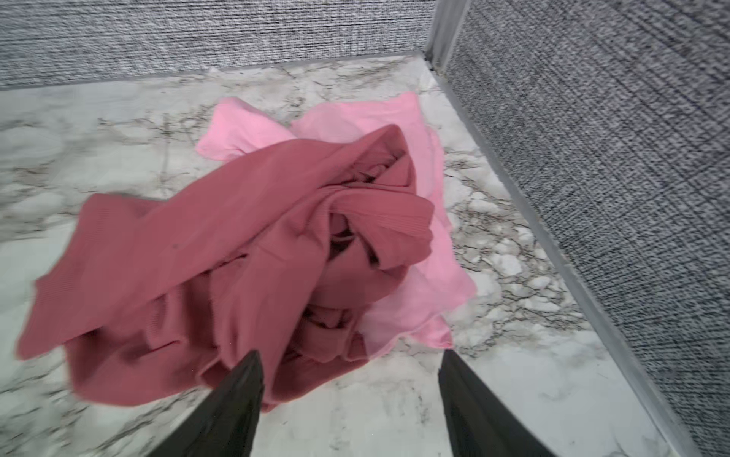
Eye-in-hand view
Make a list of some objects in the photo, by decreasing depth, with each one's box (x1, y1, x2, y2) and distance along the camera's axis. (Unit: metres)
pink cloth: [197, 93, 476, 356]; 0.227 m
dark red cloth: [17, 126, 433, 406]; 0.145 m

